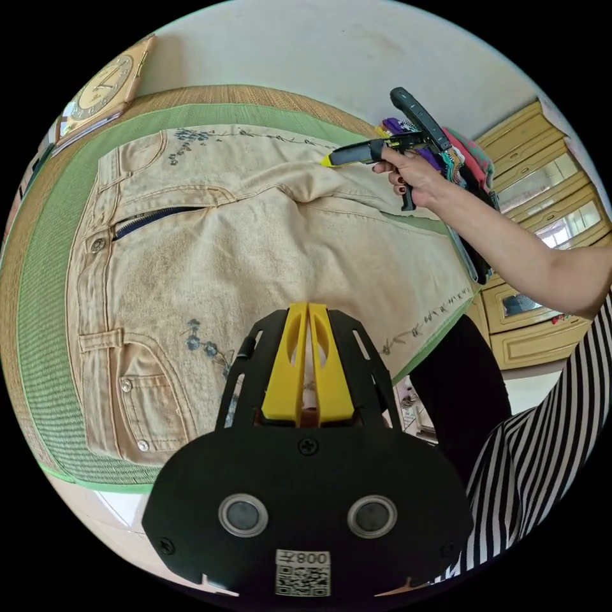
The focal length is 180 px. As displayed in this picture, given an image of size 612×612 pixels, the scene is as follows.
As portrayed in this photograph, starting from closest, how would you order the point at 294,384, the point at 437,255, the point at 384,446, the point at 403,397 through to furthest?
the point at 384,446
the point at 294,384
the point at 437,255
the point at 403,397

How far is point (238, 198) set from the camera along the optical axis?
0.210 meters

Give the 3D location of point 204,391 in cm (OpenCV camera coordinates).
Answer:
(-9.4, 7.0, 13.4)

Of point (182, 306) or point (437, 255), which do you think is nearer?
point (182, 306)

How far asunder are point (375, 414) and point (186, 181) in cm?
33.6

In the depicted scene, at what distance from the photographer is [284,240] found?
220 mm

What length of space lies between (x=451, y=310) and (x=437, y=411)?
0.857ft

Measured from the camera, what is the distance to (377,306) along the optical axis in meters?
0.257

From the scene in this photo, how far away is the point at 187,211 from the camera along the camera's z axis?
178 millimetres

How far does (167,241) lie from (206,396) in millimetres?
176

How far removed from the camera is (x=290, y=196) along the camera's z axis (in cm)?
24.2

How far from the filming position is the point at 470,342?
354 millimetres

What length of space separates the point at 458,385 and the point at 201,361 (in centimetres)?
50.1

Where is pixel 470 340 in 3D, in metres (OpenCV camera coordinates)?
(0.422, 0.073, 0.358)

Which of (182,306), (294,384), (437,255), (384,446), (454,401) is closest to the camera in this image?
(384,446)

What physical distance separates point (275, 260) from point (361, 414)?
0.188 metres

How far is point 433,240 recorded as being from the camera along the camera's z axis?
454 mm

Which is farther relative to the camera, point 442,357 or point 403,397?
point 403,397

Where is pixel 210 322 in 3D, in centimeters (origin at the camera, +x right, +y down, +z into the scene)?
(-9.4, 0.9, 15.6)

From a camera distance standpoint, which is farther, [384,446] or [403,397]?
[403,397]

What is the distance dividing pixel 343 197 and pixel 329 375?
33.9cm

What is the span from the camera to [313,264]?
229 millimetres

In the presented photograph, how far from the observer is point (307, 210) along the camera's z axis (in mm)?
260
